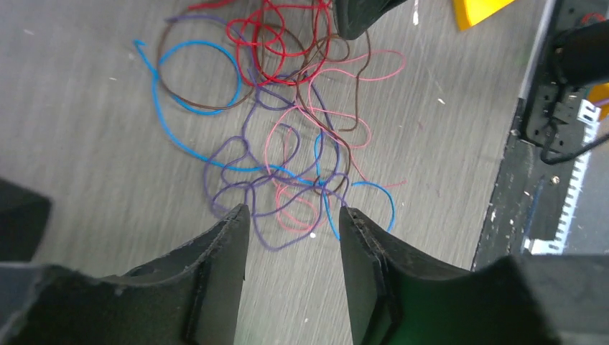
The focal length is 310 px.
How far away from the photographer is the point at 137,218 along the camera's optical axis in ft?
0.792

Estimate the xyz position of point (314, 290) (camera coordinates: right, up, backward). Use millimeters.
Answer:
(10, -110, -289)

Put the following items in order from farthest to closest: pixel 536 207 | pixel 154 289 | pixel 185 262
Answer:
1. pixel 536 207
2. pixel 185 262
3. pixel 154 289

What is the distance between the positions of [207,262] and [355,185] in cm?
22.5

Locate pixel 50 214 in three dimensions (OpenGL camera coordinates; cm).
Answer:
(-18.5, -3.0, -22.4)

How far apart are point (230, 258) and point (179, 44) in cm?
20.3

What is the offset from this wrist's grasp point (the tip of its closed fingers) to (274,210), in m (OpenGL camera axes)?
(-0.023, -0.015, -0.123)

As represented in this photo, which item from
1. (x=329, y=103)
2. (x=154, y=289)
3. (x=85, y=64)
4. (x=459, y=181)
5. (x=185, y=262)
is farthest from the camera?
(x=459, y=181)

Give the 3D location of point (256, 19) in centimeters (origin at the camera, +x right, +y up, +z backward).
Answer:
(-3.9, 12.7, -25.6)

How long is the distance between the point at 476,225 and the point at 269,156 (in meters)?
0.240

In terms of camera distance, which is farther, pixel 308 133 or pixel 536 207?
pixel 536 207

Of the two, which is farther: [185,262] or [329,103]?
[329,103]

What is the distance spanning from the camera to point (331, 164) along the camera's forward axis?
28.5 cm

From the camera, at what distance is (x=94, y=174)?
0.231 meters

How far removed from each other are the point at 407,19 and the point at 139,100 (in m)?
0.251

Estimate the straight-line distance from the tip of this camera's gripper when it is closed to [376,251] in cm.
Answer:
6.6

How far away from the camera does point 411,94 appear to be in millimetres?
303

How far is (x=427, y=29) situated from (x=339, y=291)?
0.269 m

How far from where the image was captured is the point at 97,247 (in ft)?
0.770

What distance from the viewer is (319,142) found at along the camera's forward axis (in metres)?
0.280

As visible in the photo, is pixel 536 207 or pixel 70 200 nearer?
pixel 70 200

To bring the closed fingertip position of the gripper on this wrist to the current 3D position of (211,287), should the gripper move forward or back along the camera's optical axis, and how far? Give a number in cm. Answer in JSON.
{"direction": "back", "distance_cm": 6.9}

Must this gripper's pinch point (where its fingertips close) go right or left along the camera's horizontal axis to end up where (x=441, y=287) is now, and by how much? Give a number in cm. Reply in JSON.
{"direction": "right", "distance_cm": 2.3}

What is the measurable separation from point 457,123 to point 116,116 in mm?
313

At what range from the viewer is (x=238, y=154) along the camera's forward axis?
0.260 m

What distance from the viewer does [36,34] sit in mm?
214

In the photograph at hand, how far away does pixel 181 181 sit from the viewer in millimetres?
249
